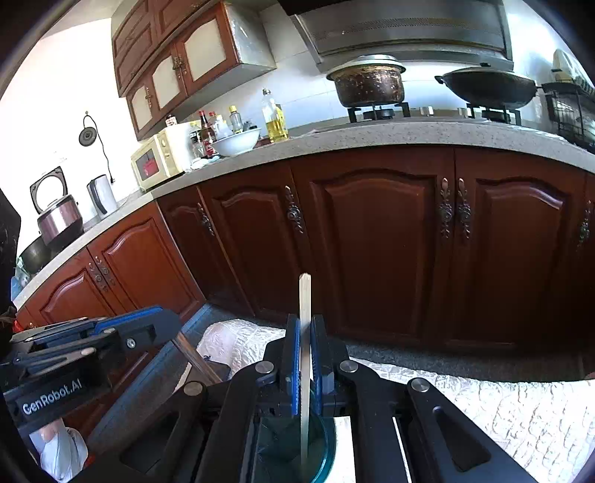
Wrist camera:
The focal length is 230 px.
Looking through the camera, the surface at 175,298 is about 110 centimeters away.
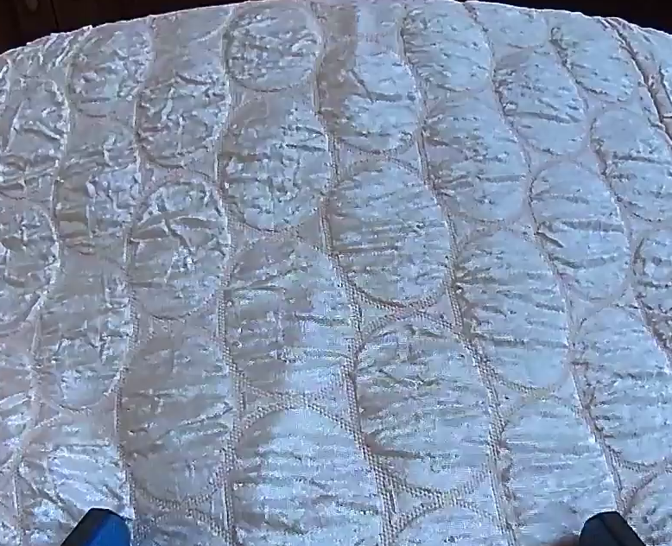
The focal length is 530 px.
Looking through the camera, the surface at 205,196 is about 15 centimeters away.
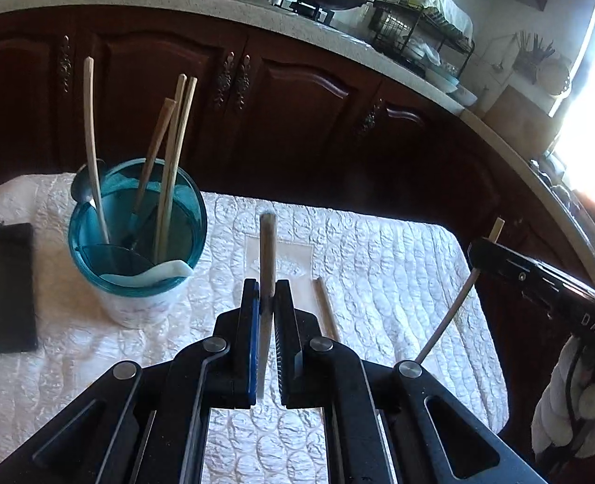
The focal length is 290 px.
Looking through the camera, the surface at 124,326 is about 26 centimeters away.
